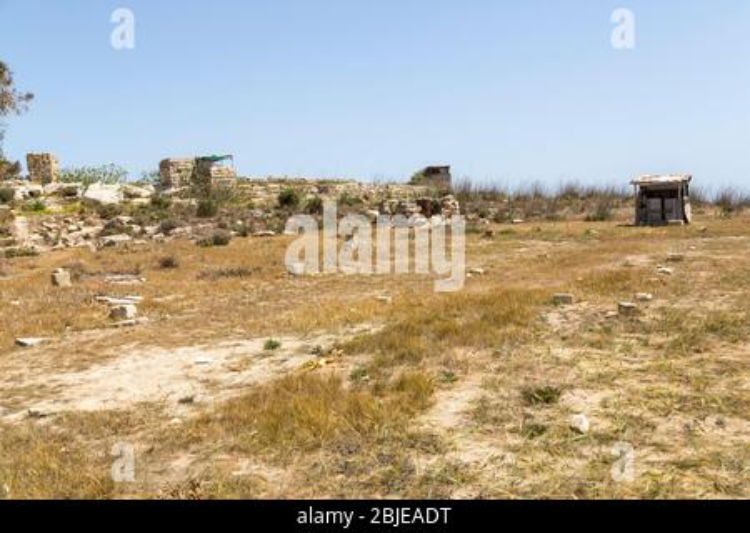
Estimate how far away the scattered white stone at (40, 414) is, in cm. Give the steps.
Endpoints: (26, 411), (50, 415)
Real span ≈ 18.5 cm
Span in pixels = √((50 - 26)² + (415 - 411)²) = 24 px
Focal length ≈ 640 px
Distance from the camera = focal length · real span / span in pixels = 640 · 18.5 / 24 = 493.3 cm
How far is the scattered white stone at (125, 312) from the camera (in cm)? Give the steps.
Endpoints: (109, 312), (137, 310)
Real span ≈ 39.1 cm
Span in pixels = √((137 - 109)² + (312 - 310)²) = 28 px
Distance from the camera = focal length · real span / span in pixels = 640 · 39.1 / 28 = 893.7 cm
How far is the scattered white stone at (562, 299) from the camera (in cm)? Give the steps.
Endpoints: (552, 298), (573, 298)
Real span ≈ 25.5 cm
Span in pixels = 573 - 552 = 21 px
Distance from the camera = focal length · real span / span in pixels = 640 · 25.5 / 21 = 777.1 cm
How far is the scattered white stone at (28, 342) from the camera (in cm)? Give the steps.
Endpoints: (14, 341), (45, 340)
Real span ≈ 35.3 cm
Span in pixels = √((45 - 14)² + (341 - 340)²) = 31 px
Distance from the camera = focal length · real span / span in pixels = 640 · 35.3 / 31 = 728.8 cm
